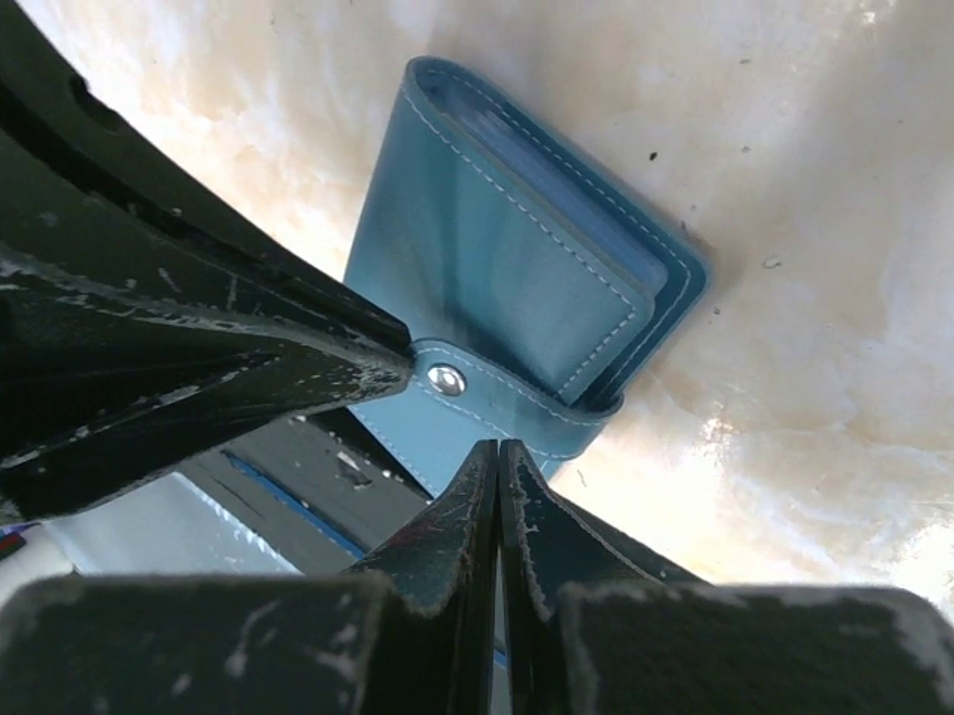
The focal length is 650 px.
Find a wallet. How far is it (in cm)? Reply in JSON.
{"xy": [541, 282], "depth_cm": 13.1}
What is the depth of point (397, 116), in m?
0.138
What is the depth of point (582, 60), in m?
0.127
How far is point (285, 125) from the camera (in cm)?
18.7
